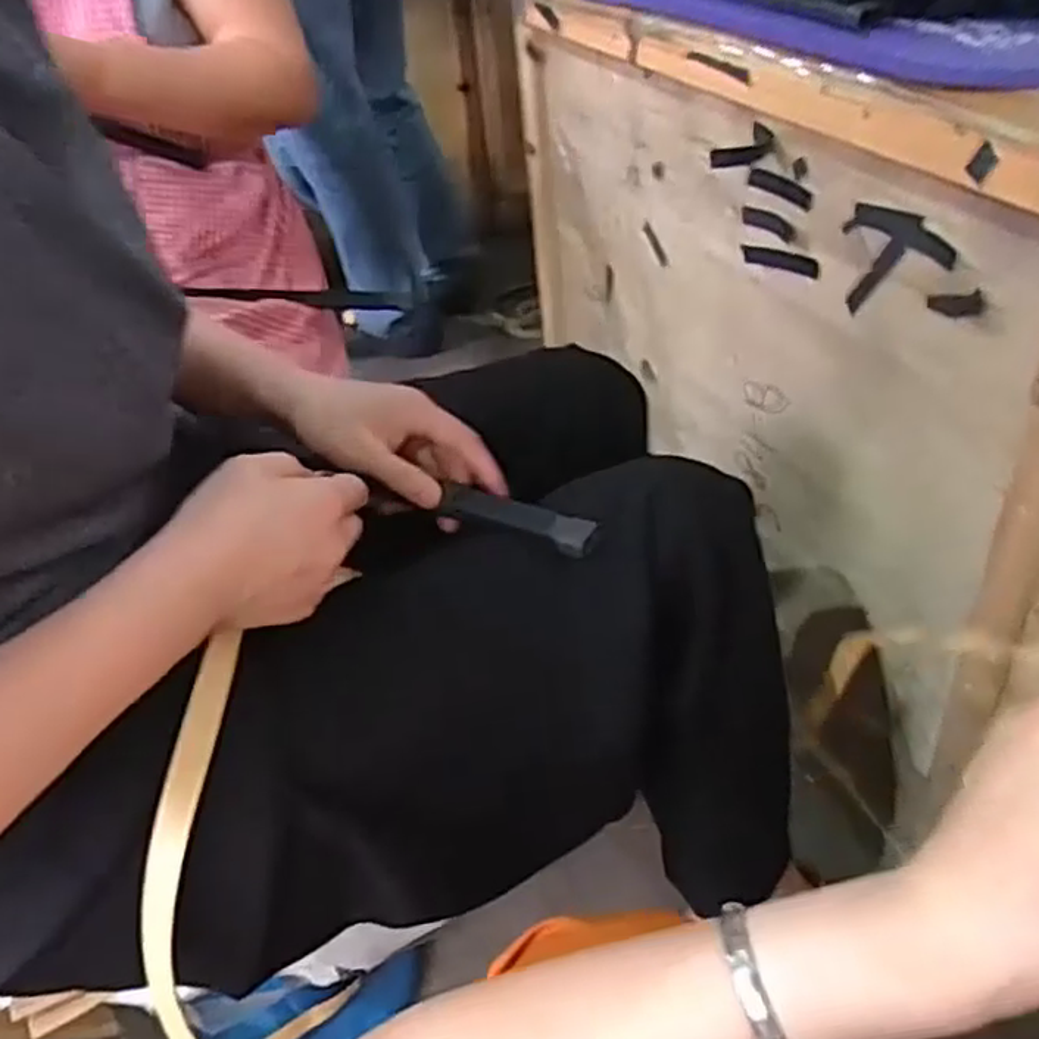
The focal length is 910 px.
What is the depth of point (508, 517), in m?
0.499
